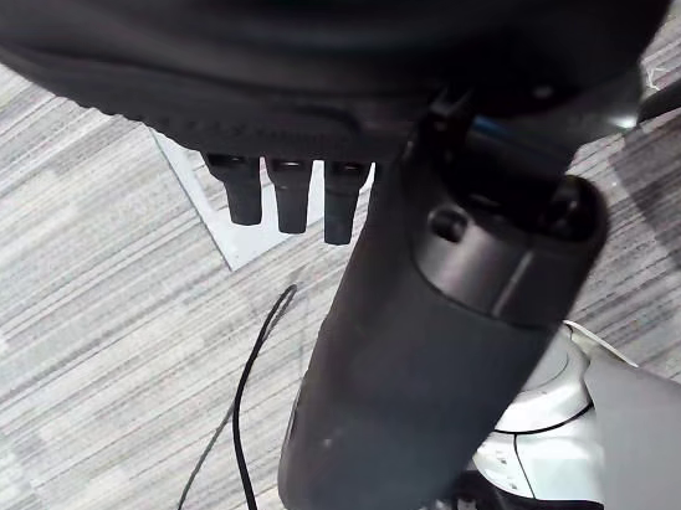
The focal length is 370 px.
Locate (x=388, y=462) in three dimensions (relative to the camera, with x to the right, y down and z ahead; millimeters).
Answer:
(11, 48, 87)

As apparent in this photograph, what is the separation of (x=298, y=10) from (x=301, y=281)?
58.8 centimetres

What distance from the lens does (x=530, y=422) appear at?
10.98 inches

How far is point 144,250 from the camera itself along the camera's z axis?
2.126ft

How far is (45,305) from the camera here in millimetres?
670

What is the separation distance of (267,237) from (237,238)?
0.166 ft

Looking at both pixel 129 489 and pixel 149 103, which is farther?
pixel 129 489

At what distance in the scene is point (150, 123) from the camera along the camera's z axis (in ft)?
0.257

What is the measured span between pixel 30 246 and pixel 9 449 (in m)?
0.368

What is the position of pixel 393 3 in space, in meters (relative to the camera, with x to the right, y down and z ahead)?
(0.006, -0.027, 0.039)

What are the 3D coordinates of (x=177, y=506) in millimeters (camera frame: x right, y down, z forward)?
(-277, 428, 649)

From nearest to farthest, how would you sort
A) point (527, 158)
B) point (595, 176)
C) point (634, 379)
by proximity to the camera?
point (527, 158), point (634, 379), point (595, 176)

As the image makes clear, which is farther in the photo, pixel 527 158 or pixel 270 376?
pixel 270 376

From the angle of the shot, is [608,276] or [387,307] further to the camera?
[608,276]

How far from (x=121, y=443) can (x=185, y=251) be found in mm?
351

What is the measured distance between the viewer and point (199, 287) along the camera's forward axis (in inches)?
25.16

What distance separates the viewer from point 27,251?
2.206 feet

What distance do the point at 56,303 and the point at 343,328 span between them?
0.767m

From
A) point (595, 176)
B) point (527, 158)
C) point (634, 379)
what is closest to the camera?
point (527, 158)

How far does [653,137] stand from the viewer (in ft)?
1.814

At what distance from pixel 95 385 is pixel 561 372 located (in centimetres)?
71.5

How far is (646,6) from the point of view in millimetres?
39

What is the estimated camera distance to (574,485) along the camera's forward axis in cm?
27.6
